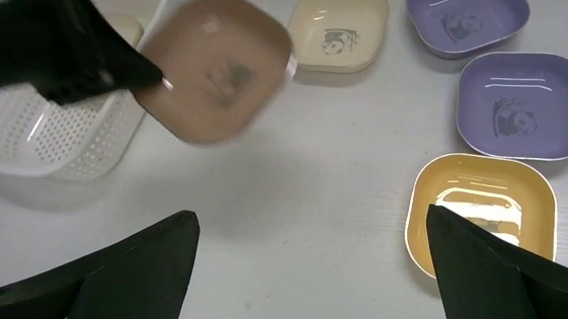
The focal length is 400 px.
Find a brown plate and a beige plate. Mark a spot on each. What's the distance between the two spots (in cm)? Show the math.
Brown plate: pixel (221, 53), depth ≈ 40.7 cm
Beige plate: pixel (336, 25), depth ≈ 60.4 cm
Offset across the image ≈ 15.6 cm
Depth offset = 60.4 − 40.7 = 19.7 cm
Straight-line distance = √(offset across the image² + depth offset²) = √(15.6² + 19.7²) = 25.1 cm
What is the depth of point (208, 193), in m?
0.528
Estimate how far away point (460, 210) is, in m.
0.446
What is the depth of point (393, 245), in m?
0.450
